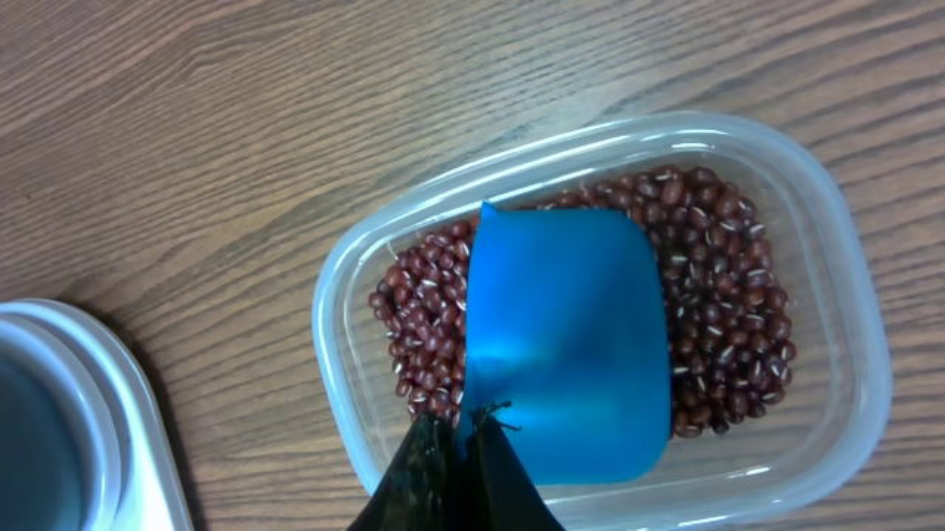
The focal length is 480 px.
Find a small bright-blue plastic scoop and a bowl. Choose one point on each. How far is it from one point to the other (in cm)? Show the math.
Small bright-blue plastic scoop: at (566, 322), depth ≈ 11.2 cm
Bowl: at (821, 432), depth ≈ 13.2 cm
Gap in the image plane ≈ 8.2 cm
Depth gap = 13.2 - 11.2 = 2.0 cm
Straight-line distance = √(gap in the image plane² + depth gap²) = √(8.2² + 2.0²) = 8.4 cm
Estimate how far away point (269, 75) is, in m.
0.23
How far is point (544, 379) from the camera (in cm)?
10.9
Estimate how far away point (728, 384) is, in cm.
15.4
